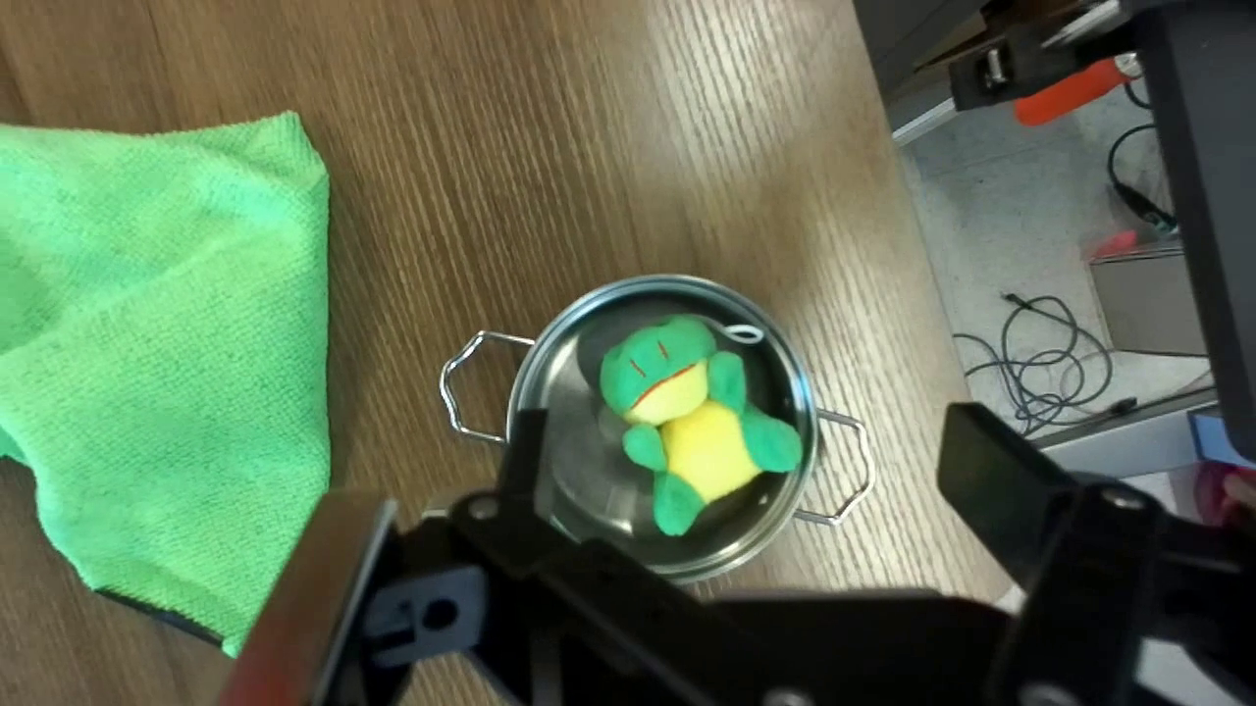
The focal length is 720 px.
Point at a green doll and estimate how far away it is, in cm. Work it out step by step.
Position in the image: (707, 441)
Edges: (641, 329), (734, 491)
Size in pixels = √((734 - 641)² + (491 - 329)²) = 187 px
Actual size ≈ 6.2 cm
Depth = focal length · actual size / size in pixels = 720 · 6.2 / 187 = 23.9 cm
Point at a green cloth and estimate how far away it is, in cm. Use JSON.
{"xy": [177, 332], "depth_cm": 22.5}
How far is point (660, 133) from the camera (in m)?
0.268
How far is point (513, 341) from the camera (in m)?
0.254
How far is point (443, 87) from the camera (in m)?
0.262
